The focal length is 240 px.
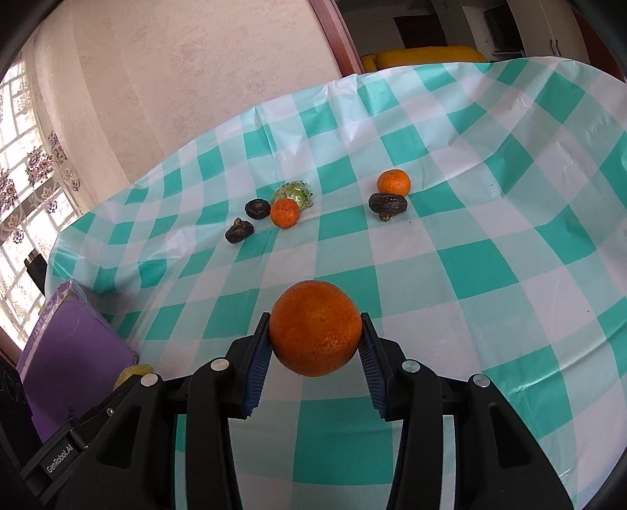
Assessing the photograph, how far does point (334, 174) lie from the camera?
0.36 metres

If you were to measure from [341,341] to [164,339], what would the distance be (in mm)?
240

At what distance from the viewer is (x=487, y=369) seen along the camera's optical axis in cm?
10.7

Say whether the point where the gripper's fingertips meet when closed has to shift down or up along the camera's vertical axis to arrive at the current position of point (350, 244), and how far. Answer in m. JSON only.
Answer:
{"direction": "up", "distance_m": 0.053}

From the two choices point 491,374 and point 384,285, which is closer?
point 491,374

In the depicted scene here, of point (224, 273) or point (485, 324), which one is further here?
point (224, 273)

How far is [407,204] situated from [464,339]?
0.586 ft

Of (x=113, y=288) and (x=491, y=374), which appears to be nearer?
(x=491, y=374)

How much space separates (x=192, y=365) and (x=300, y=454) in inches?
5.29

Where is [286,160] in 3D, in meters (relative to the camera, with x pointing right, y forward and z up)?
(-0.049, 0.389, 0.172)

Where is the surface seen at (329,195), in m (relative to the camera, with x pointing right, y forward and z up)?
(0.021, 0.348, 0.097)

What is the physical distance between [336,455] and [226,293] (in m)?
0.20

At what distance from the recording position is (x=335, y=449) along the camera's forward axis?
0.350 ft

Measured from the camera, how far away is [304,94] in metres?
0.35

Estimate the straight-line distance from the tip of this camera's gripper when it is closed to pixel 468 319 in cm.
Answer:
10.4

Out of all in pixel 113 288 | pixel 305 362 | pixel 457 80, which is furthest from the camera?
pixel 113 288

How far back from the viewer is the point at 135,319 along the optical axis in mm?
292

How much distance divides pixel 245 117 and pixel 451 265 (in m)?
0.42

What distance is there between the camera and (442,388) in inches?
2.70

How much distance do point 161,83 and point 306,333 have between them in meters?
1.09

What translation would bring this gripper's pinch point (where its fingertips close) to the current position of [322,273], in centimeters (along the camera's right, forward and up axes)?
(0.6, 9.8, 2.4)

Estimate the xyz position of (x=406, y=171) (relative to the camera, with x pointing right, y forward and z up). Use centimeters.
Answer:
(12.7, 30.1, 12.3)

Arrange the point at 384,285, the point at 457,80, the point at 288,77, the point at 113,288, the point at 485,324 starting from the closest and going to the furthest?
1. the point at 485,324
2. the point at 384,285
3. the point at 457,80
4. the point at 113,288
5. the point at 288,77

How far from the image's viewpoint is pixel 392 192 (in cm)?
26.5

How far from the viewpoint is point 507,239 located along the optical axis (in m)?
0.17

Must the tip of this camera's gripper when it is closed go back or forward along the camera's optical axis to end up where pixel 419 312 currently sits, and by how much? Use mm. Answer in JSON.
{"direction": "forward", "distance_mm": 30}

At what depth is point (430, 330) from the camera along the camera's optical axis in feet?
0.48
